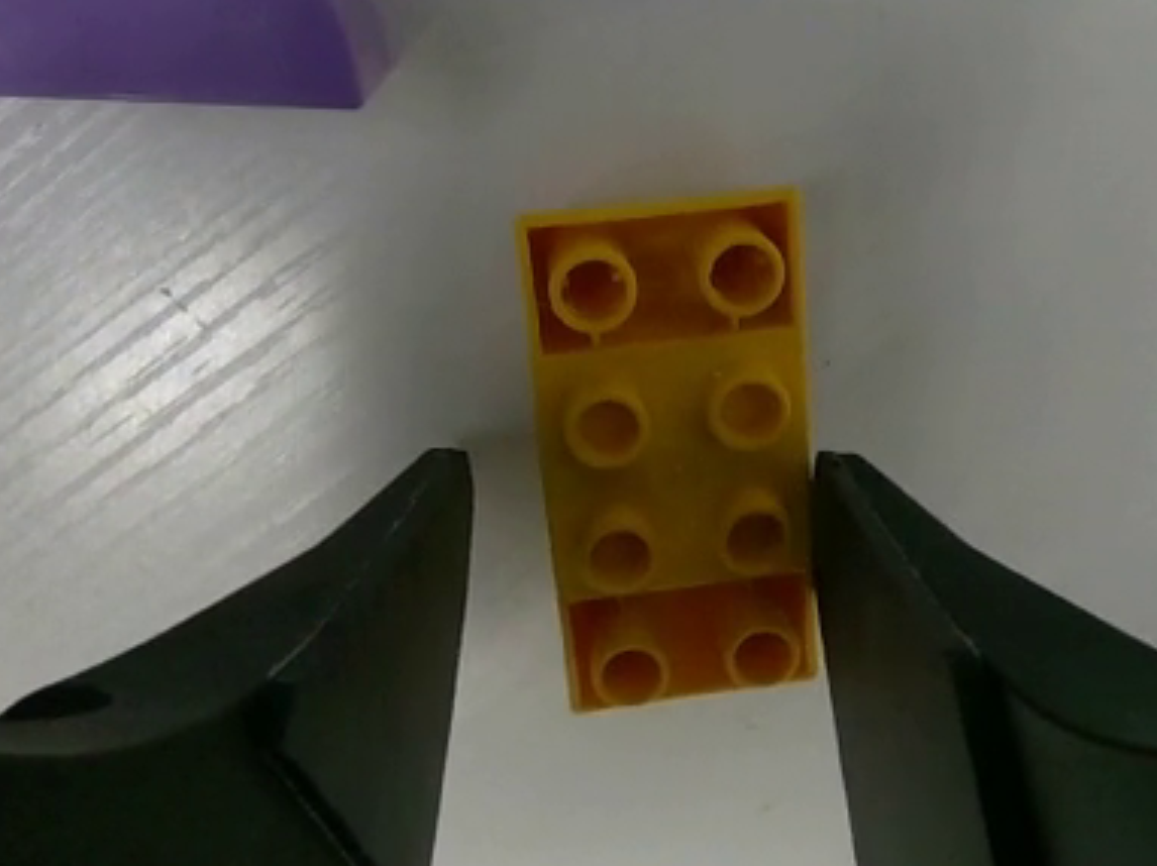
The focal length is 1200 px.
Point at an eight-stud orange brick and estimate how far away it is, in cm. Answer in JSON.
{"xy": [667, 452], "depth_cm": 13.7}
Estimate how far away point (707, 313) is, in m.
0.134
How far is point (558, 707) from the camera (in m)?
0.167
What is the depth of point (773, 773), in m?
0.175
